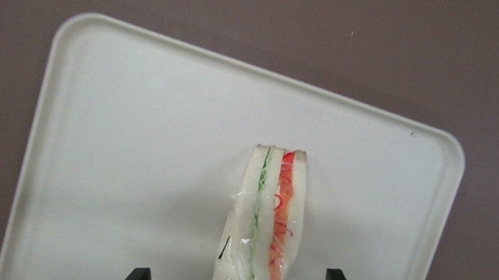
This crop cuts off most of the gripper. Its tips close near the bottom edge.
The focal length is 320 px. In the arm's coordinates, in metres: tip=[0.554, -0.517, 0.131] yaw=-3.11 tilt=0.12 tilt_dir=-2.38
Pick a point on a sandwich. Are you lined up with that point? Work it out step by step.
Sandwich: at (266, 228)
Spot straight below the gripper: (238, 233)
Offset right in the picture ~ 0.022 m
Offset up in the picture ~ 0.003 m
Picture right, in the arm's axes = (cos(yaw), sin(yaw)) = (cos(-3.11), sin(-3.11)) = (-1.000, -0.032)
Picture up, in the arm's axes = (-sin(yaw), cos(yaw)) = (0.032, -1.000)
Move = offset right * picture right + offset up * picture up = 0.022 * (-1.000, -0.032) + 0.003 * (0.032, -1.000) = (-0.022, -0.004) m
New position = tip + move = (0.554, -0.517) + (-0.022, -0.004) = (0.532, -0.521) m
Distance to move = sqrt((-0.022)**2 + (-0.004)**2) = 0.022 m
Lined up (within 0.02 m)? 0.022 >= 0.02, so no
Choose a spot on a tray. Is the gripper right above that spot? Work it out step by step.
Tray: at (123, 137)
Spot straight below the gripper: (238, 233)
Offset right in the picture ~ -0.099 m
Offset up in the picture ~ 0.075 m
Picture right, in the arm's axes = (cos(yaw), sin(yaw)) = (cos(-3.11), sin(-3.11)) = (-1.000, -0.032)
Picture up, in the arm's axes = (-sin(yaw), cos(yaw)) = (0.032, -1.000)
Move = offset right * picture right + offset up * picture up = -0.099 * (-1.000, -0.032) + 0.075 * (0.032, -1.000) = (0.101, -0.072) m
New position = tip + move = (0.554, -0.517) + (0.101, -0.072) = (0.655, -0.589) m
Distance to move = sqrt(0.101**2 + (-0.072)**2) = 0.124 m
Lined up (within 0.02 m)? 0.124 >= 0.02, so no
